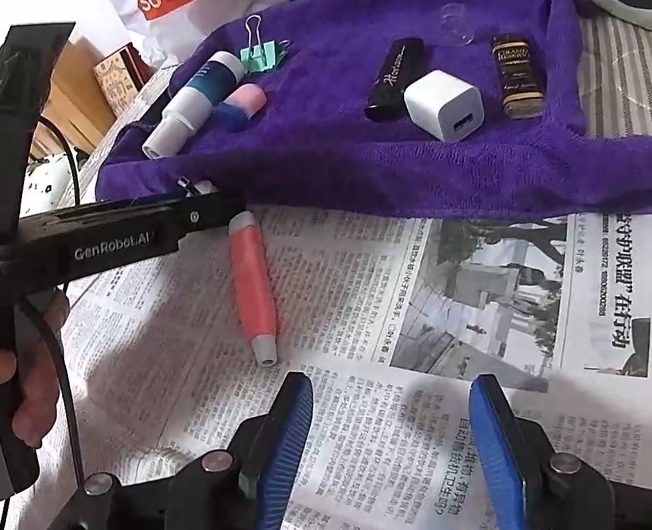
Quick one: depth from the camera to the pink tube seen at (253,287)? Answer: about 19.0 cm
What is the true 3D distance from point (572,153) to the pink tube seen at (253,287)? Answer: about 14.6 cm
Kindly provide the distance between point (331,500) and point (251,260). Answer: about 11.6 cm
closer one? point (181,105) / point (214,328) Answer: point (214,328)
